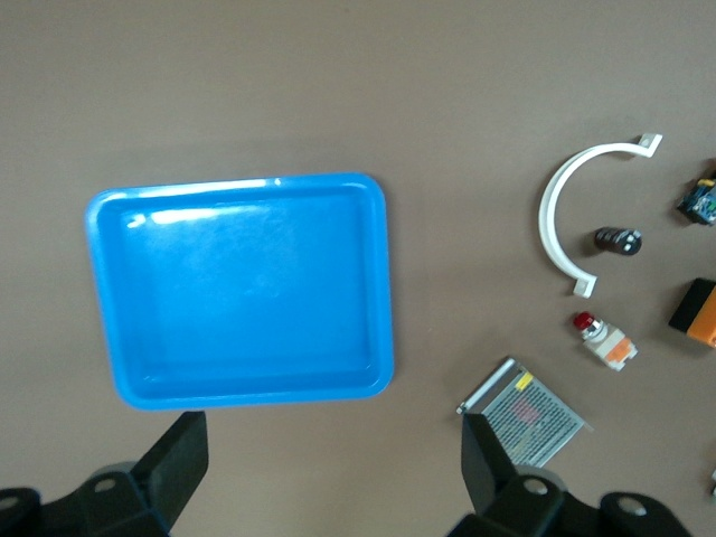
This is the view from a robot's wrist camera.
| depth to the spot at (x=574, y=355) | 0.55 meters |
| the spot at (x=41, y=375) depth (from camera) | 0.54 meters |
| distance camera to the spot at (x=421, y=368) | 0.55 meters |
